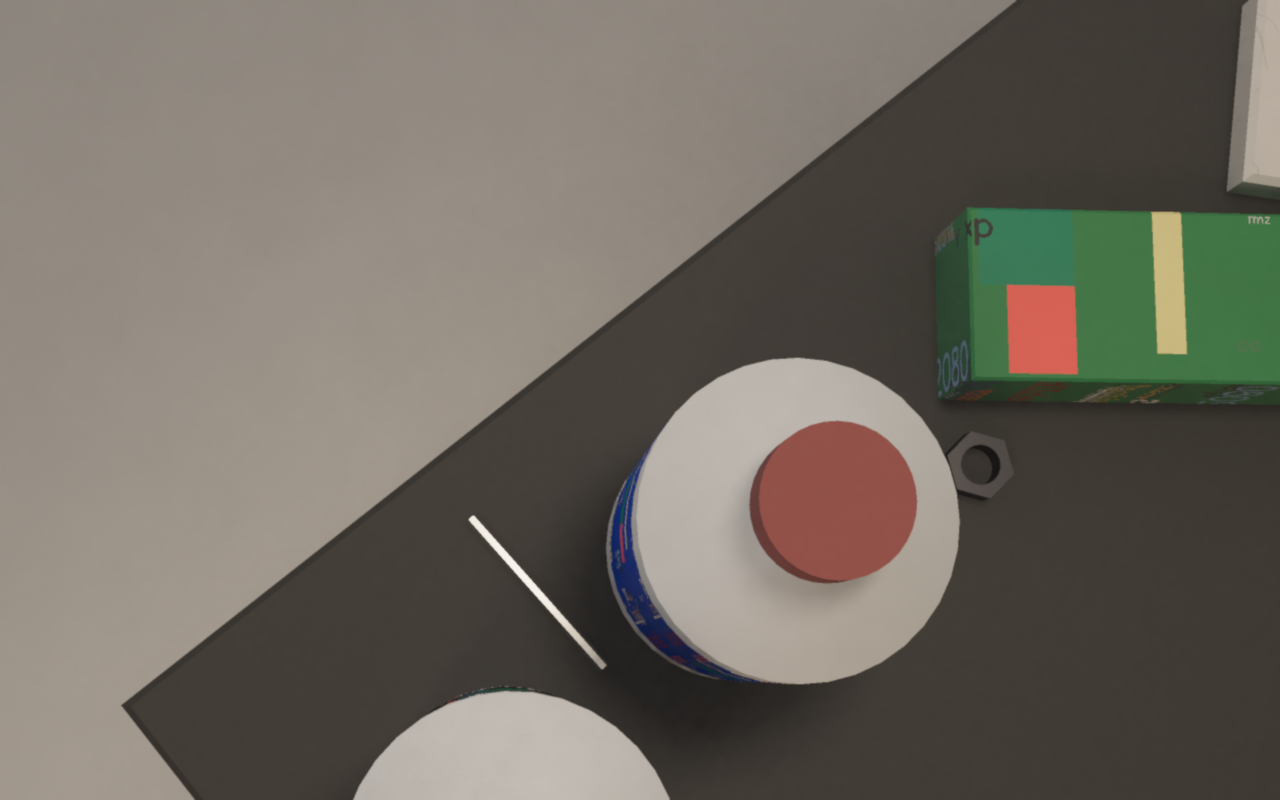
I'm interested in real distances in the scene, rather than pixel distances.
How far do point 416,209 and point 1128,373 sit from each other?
1.005 metres

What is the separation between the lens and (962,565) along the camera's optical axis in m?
0.486

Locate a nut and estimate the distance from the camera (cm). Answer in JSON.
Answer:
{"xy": [996, 460], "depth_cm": 48.5}

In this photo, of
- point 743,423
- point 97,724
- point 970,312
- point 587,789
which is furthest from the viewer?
point 97,724

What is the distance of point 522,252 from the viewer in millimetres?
1412

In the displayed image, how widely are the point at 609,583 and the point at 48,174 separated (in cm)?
103.9

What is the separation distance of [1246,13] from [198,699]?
0.341 meters

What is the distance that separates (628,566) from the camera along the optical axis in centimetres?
41.5

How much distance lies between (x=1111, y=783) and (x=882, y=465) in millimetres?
183

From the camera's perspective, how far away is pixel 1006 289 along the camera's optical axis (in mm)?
461

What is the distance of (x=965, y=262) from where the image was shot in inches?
18.31

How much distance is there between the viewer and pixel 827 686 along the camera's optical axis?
47.8 centimetres

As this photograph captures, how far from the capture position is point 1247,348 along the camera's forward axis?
464 mm

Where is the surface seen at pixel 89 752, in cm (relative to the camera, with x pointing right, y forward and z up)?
(-40.3, 133.1, -25.8)

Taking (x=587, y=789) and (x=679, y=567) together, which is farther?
(x=679, y=567)

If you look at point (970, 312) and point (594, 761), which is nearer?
point (594, 761)

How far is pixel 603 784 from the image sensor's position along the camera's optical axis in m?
0.344

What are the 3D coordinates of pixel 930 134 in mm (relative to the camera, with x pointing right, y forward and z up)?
(80, 503, 73)
